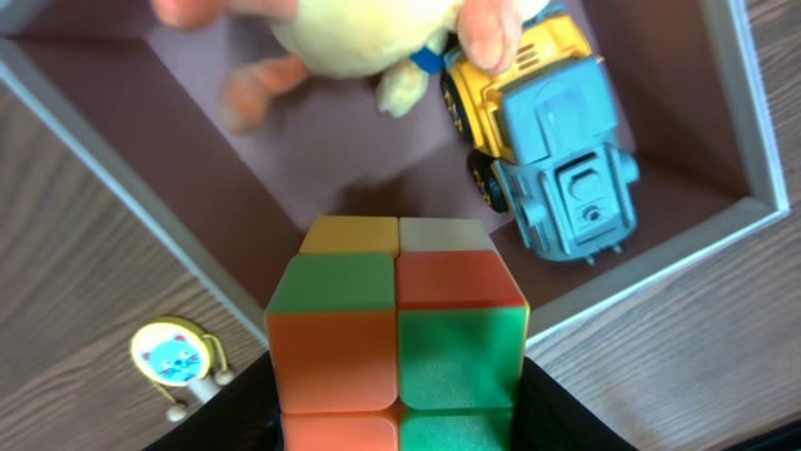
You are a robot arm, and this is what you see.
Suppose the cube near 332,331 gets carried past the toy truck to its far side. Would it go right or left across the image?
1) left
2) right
2
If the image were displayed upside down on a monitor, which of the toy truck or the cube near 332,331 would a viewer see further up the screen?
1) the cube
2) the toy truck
1
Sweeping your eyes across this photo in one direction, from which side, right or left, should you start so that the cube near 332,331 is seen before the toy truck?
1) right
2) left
2
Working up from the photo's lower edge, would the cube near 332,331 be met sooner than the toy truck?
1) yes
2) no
1
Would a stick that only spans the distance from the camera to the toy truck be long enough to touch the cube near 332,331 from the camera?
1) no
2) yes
2
